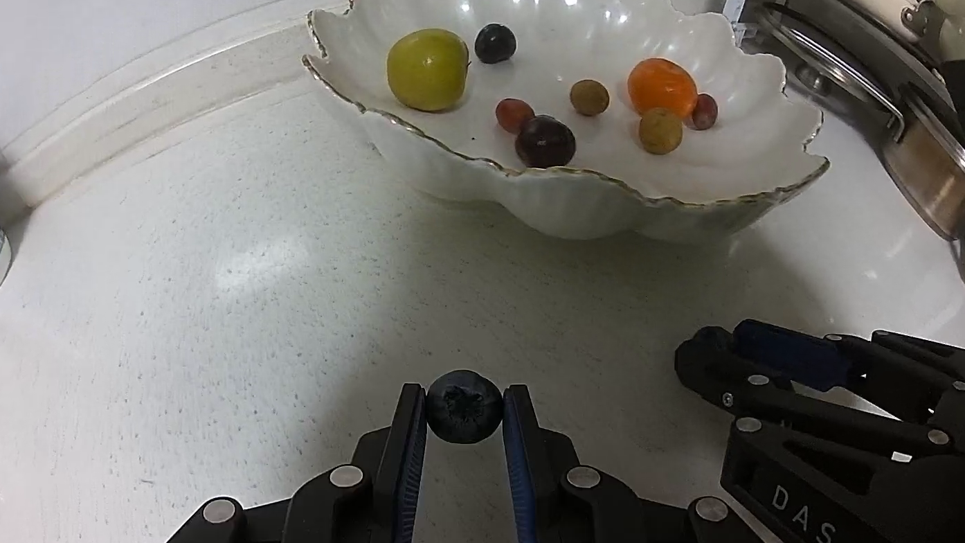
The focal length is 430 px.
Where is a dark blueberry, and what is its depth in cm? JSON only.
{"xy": [462, 401], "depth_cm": 11.4}
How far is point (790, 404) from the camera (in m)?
0.084
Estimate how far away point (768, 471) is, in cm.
6.6
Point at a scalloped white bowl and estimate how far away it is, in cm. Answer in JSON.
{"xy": [578, 26], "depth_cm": 27.5}
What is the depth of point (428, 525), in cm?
12.5
